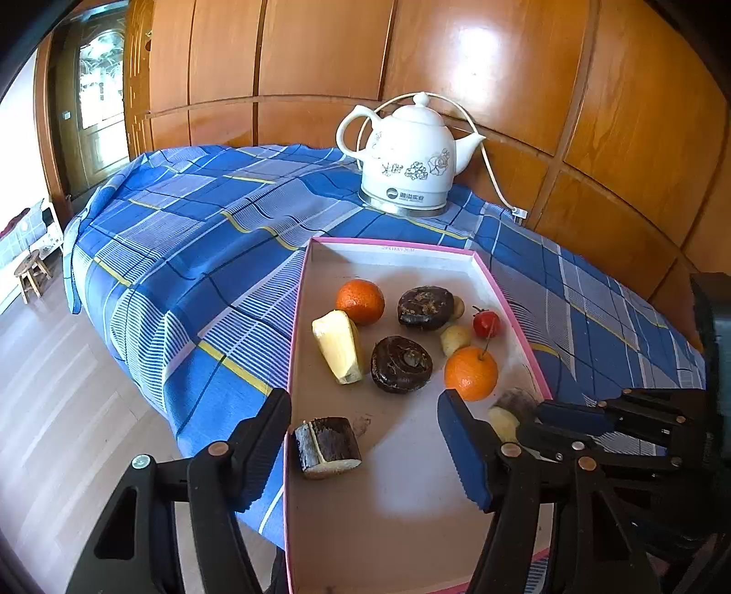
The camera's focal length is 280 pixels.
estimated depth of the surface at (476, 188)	20.3 in.
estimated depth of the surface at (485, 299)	10.8 in.
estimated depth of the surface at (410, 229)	14.9 in.
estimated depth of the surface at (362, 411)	7.3 in.
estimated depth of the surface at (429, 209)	16.2 in.
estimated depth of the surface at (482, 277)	11.1 in.
